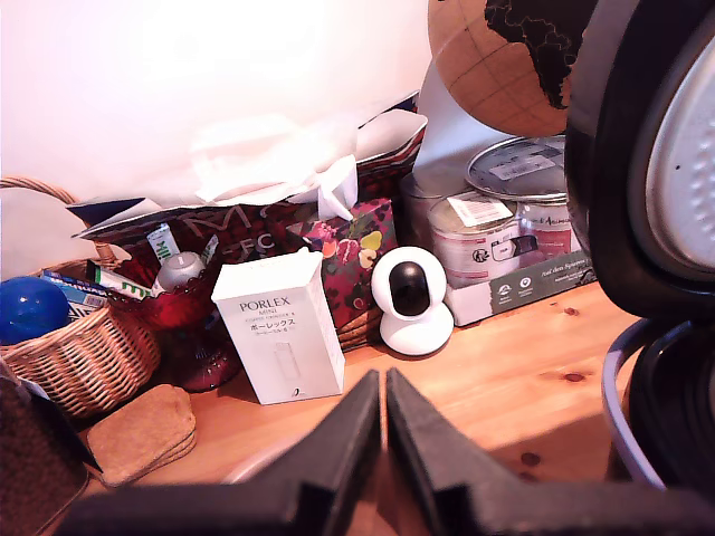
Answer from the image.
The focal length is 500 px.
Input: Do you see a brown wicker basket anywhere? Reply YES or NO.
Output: YES
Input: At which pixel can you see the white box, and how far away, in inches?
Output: <279, 326>, 16.3 in
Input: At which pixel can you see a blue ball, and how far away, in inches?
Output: <30, 308>, 17.7 in
